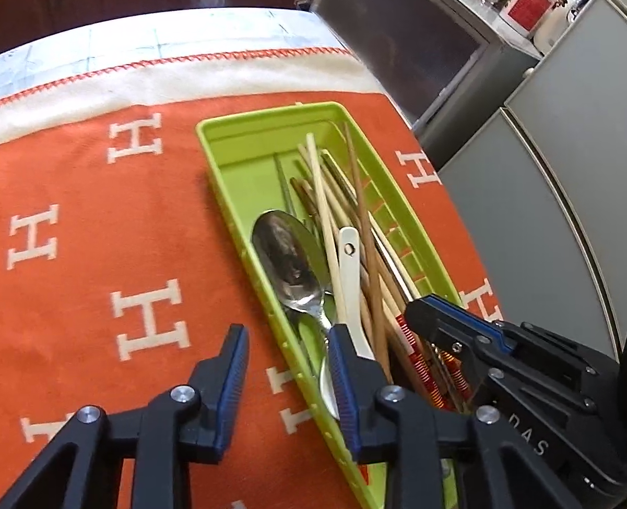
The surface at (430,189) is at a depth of 29.9 cm.
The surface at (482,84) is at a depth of 51.4 cm.
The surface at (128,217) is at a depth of 19.9 cm.
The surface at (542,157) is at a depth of 45.0 cm.
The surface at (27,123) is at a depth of 19.2 cm.
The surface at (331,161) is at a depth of 25.7 cm.
